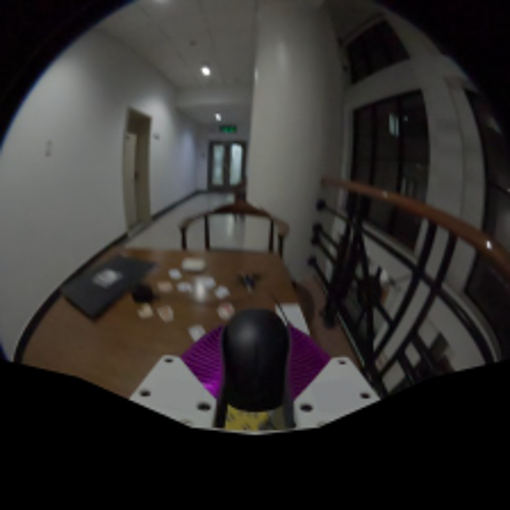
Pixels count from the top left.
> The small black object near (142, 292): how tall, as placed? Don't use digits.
Three centimetres.
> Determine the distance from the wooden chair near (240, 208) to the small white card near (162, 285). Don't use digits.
Ninety-six centimetres.
